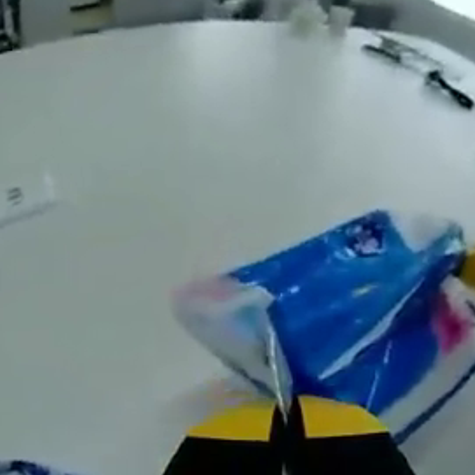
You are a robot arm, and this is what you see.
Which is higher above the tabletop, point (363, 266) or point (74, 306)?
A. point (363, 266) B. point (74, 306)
A.
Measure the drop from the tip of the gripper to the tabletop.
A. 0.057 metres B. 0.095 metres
B.
